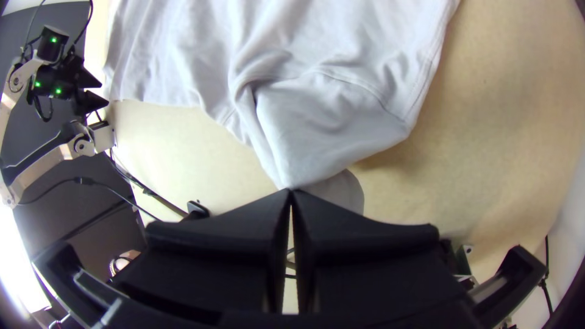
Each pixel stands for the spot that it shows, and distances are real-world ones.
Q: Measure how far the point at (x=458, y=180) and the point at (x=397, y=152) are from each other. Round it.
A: 8 cm
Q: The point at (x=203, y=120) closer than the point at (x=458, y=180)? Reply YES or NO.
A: NO
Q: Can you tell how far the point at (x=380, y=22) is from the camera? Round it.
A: 15 cm
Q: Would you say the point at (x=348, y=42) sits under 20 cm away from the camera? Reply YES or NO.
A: YES
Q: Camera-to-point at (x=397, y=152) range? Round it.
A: 18 cm
